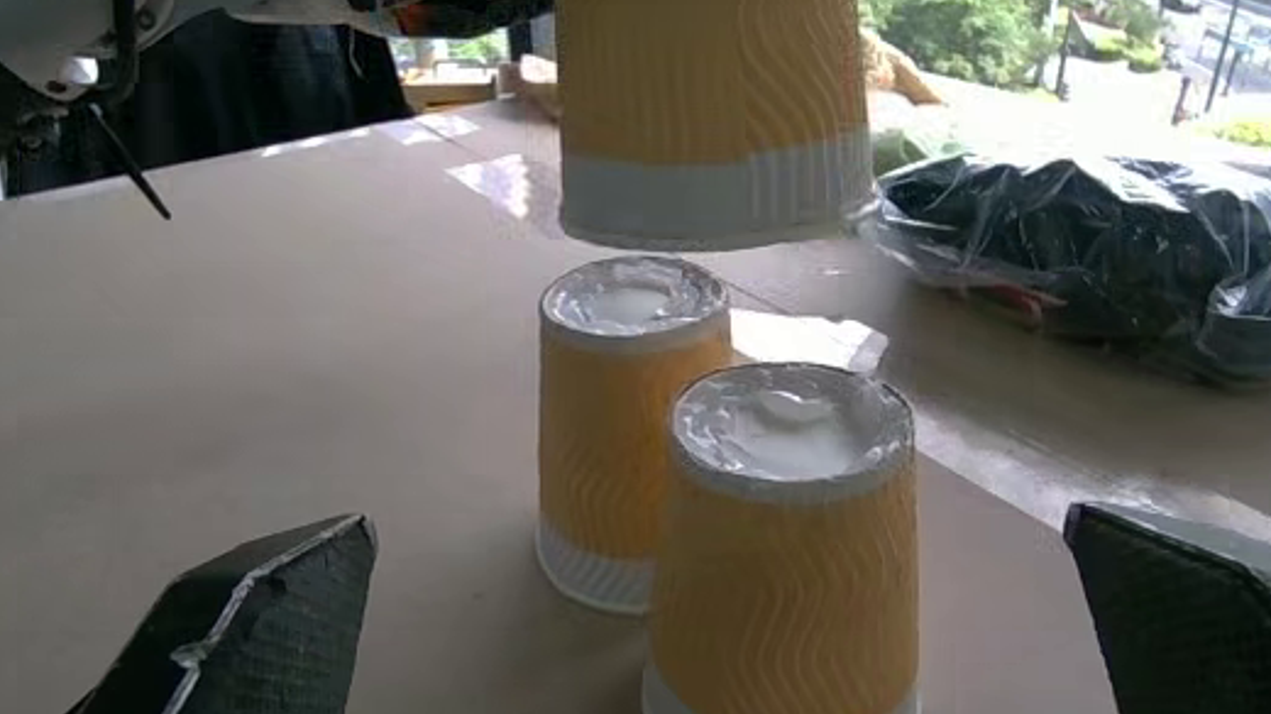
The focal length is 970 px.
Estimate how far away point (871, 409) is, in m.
0.215
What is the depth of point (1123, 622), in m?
0.089
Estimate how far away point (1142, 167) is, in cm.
37.7
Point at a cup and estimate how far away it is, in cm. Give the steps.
Location: (780, 693)
Edges: (656, 584), (915, 584)
Span in the image = 915 - 656 = 259 px
Actual span ≈ 5.8 cm
Distance = focal length × actual span / span in the image = 970 × 5.8 / 259 = 21.7 cm
